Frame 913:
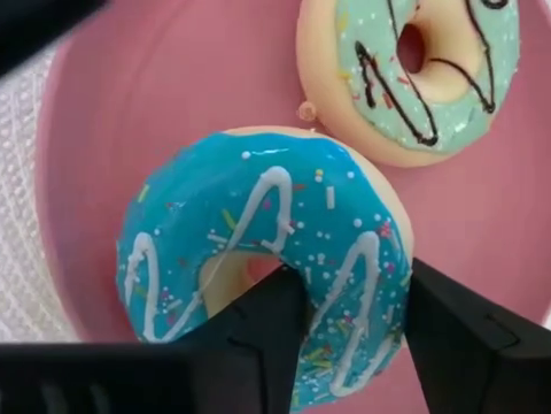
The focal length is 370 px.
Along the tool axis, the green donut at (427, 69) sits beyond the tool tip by 4.1 centimetres.
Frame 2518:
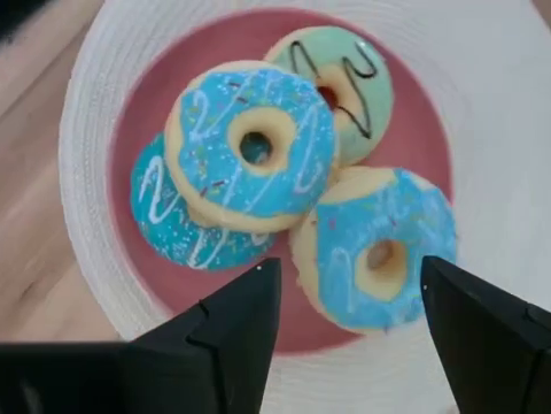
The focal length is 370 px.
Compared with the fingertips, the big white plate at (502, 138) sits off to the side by 12.7 centimetres right.
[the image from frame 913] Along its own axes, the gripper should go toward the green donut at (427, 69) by 2.7 centimetres right and 5.7 centimetres up.
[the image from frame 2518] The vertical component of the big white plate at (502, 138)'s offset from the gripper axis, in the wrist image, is 1.1 centimetres up.
